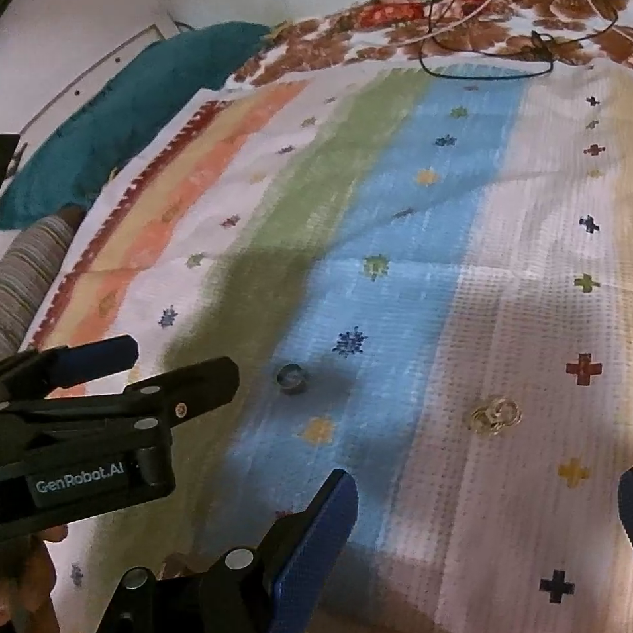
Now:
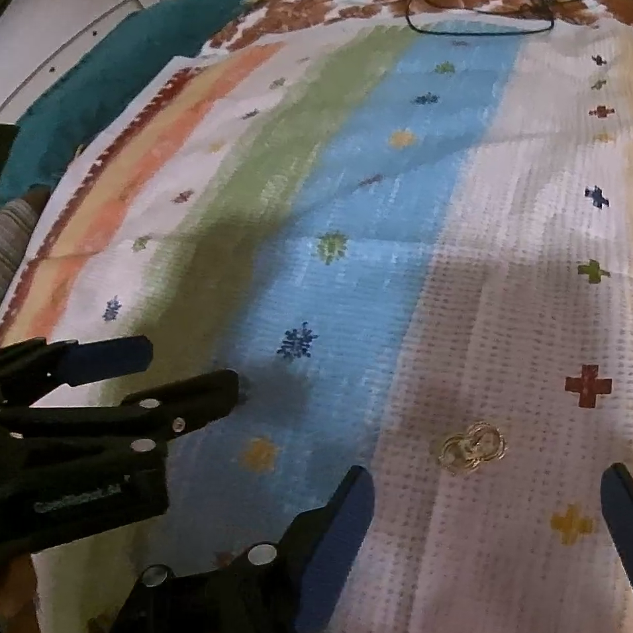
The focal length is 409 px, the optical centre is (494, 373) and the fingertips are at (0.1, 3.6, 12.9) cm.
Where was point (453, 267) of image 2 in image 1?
[476, 283]
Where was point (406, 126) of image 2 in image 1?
[429, 166]
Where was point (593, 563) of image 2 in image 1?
[592, 501]
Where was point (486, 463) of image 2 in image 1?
[507, 427]
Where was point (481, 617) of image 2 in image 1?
[504, 549]
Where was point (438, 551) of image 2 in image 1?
[469, 496]
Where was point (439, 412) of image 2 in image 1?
[469, 391]
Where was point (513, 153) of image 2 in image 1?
[521, 190]
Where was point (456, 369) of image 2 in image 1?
[482, 358]
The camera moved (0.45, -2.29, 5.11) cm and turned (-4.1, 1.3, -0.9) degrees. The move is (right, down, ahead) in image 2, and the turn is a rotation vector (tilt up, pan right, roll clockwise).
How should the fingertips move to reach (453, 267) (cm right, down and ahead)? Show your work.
Match in image 1: (476, 283)
Lens distortion: small
Corrected for the turn = (476, 283) rotated by (4.1, -1.3, 0.9) degrees = (468, 251)
Disparity in y = 251 - 267 = -16 px
Pixels from centre = 251 - 373 = -122 px
Depth = (focal length * move down - pixels from centre * move ahead) / disparity = (409 * (-2.29) - (-122) * 5.11) / (-16) = (-936.61 - (-623.42)) / (-16) = -313.19 / (-16) = 19.6 cm
Right of the camera = (x - centre x) * depth / focal length = (453 - 494) * 19.6 / 409 = -2.0 cm
Down from the camera = (y - centre y) * depth / focal length = (267 - 373) * 19.6 / 409 = -5.1 cm
From the fingertips = (right, down, depth) - fingertips = (-2.0, -5.1, 19.6) - (0.1, 3.6, 12.9) = (-2.1, -8.7, 6.7) cm
If I closed now, would that point be between the fingertips? no
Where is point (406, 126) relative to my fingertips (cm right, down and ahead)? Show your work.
Match in image 1: (429, 166)
Lens distortion: too large to triangulate
Depth by eye ~ 25.7 cm
Right of the camera ~ -6.5 cm
Down from the camera ~ -18.2 cm
From the fingertips = (right, down, depth) - fingertips = (-6.5, -18.2, 25.7) - (0.1, 3.6, 12.9) = (-6.6, -21.8, 12.8) cm
If I closed now, would that point be between the fingertips? no
